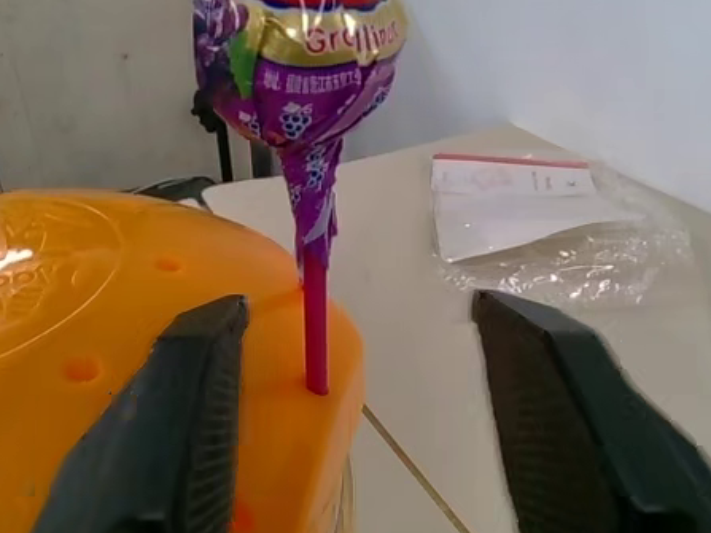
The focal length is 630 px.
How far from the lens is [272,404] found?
0.11 meters

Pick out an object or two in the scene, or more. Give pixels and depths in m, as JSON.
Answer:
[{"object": "purple lollipop", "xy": [299, 35], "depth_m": 0.091}]

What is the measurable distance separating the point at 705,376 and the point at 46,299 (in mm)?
389

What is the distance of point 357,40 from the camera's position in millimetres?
92

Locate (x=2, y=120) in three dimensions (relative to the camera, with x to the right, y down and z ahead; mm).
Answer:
(-513, -213, 884)

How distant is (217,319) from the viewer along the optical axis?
95 millimetres

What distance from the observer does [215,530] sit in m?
0.07

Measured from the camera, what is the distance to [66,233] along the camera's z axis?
0.14 metres

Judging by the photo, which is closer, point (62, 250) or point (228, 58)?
point (228, 58)

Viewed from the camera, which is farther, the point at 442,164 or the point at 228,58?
the point at 442,164

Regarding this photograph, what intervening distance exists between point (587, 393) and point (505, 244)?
1.462ft

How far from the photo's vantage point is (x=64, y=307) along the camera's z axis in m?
0.12

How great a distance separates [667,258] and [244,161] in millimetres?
709

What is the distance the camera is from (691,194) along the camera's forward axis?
58.6 centimetres

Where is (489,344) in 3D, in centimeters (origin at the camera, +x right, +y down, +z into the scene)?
(2.3, 1.3, 10.8)

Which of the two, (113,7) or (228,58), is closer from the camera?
(228,58)

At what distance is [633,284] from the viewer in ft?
1.53
